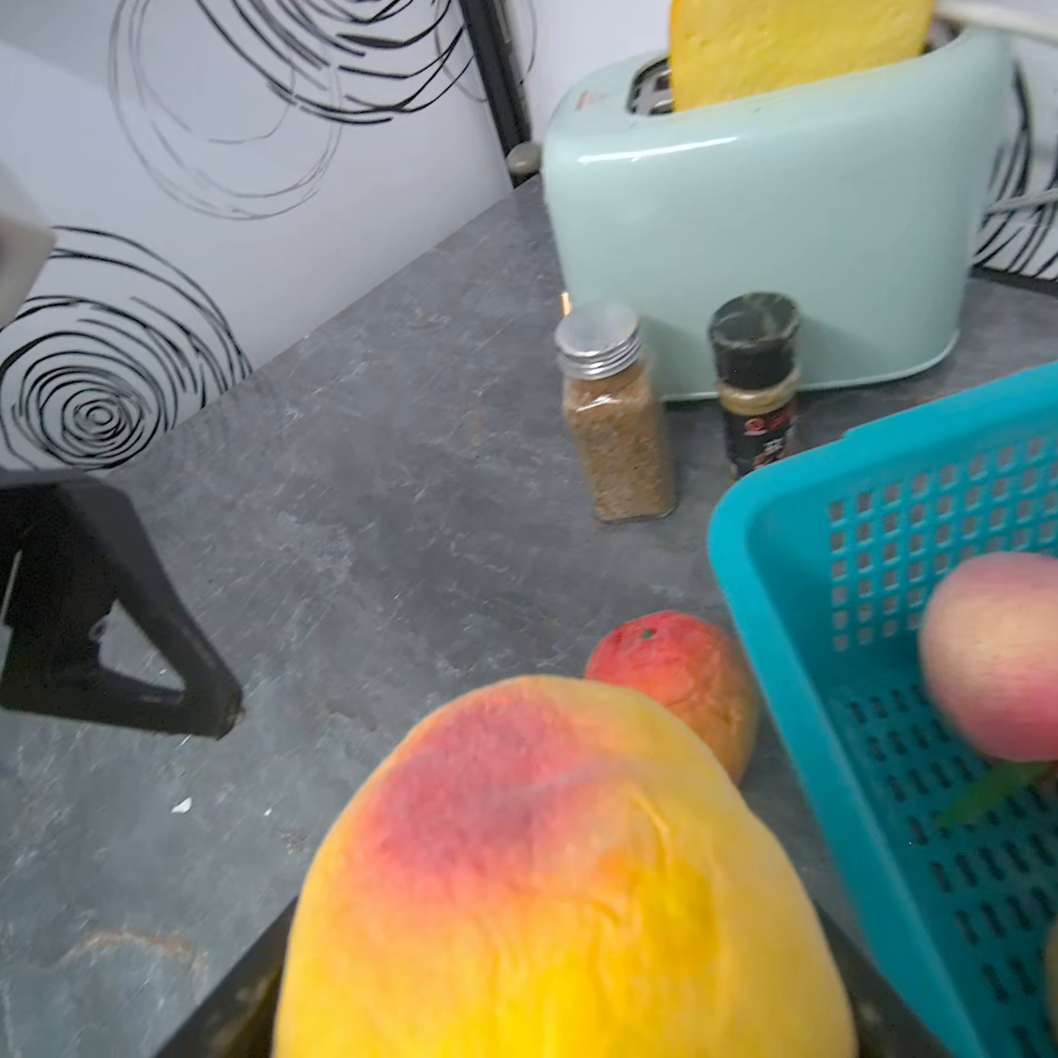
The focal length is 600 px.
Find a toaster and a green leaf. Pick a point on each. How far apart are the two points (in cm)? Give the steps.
Toaster: pixel (813, 193), depth ~ 28.9 cm
Green leaf: pixel (1011, 775), depth ~ 20.4 cm
Gap across the image ~ 22.8 cm
Depth gap = 28.9 - 20.4 = 8.5 cm
Straight-line distance = sqrt(gap across the image**2 + depth gap**2) = sqrt(22.8**2 + 8.5**2) = 24.3 cm
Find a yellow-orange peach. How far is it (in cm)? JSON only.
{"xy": [555, 894], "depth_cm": 5.8}
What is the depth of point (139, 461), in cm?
56.3
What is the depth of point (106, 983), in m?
0.283
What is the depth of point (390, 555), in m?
0.402
